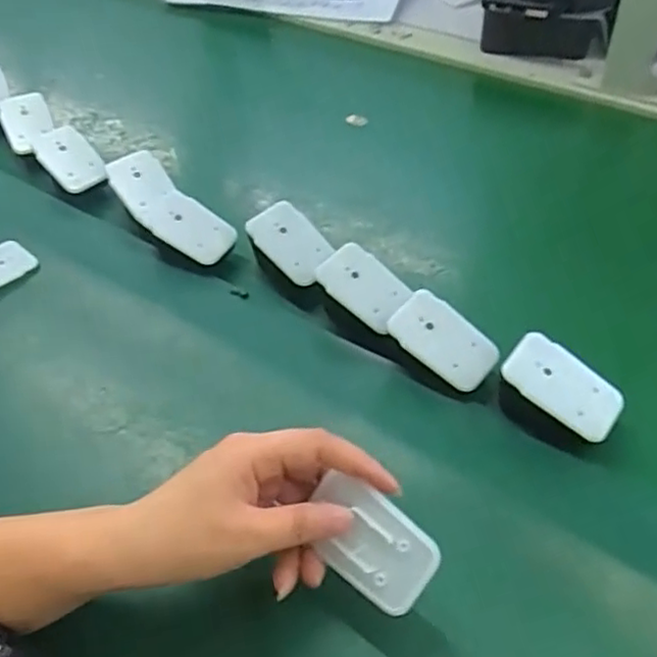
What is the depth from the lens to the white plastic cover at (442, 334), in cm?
45.9
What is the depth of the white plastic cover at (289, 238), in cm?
53.2
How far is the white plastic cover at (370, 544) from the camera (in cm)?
34.2
